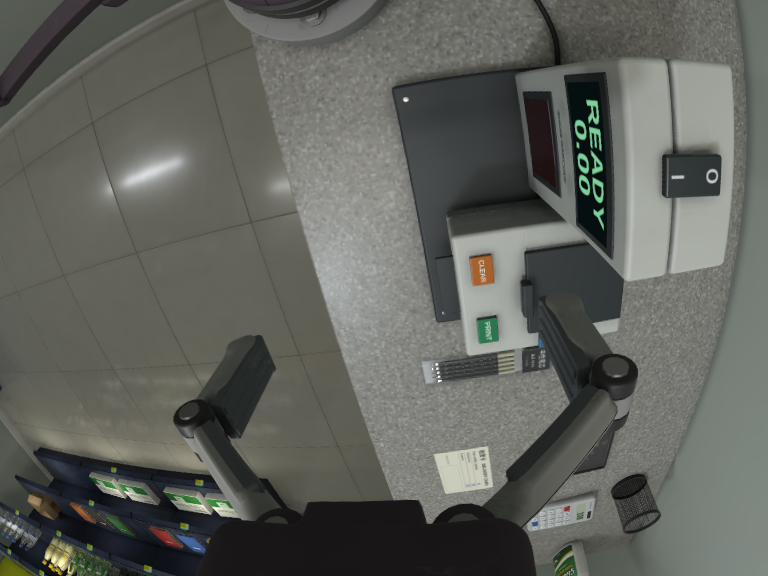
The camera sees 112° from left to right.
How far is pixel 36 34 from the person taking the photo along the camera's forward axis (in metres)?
0.208

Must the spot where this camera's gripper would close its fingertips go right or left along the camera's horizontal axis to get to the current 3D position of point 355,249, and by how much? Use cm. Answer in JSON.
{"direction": "left", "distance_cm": 3.7}

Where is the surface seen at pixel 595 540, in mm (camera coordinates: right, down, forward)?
(535, 638, 753)

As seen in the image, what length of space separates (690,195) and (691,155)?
0.021 m

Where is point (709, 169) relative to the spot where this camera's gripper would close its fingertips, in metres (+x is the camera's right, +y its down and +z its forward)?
(0.158, -0.075, 0.015)

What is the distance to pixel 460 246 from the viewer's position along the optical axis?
1.094 ft

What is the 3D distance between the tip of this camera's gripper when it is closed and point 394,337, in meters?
0.373

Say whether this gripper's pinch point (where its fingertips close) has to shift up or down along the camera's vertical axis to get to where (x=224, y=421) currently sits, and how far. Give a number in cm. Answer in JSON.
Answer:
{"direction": "down", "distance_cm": 2.4}

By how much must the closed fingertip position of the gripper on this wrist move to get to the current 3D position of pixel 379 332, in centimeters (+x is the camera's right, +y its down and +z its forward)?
(-1.0, 4.1, 36.8)

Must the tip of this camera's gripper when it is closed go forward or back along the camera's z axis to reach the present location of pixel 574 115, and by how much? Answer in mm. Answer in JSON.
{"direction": "forward", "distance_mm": 78}

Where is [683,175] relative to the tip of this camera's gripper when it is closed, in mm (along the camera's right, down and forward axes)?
(143, -71, 21)

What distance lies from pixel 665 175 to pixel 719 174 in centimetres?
3.4

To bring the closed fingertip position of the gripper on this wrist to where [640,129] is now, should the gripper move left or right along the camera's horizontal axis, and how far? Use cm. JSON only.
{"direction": "right", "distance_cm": 11.7}

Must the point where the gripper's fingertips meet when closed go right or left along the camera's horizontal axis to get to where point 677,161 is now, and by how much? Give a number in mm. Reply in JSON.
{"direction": "right", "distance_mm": 138}

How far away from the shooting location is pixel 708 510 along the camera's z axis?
1.470 ft

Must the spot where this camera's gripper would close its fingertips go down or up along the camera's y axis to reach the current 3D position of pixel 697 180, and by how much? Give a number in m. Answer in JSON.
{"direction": "up", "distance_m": 0.069}

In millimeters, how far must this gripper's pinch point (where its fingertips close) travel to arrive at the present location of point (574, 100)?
183

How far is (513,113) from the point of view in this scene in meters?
0.344

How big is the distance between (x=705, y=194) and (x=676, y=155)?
2.8 centimetres

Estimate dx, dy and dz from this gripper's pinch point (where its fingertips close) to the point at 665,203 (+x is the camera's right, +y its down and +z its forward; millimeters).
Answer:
(140, -59, 35)
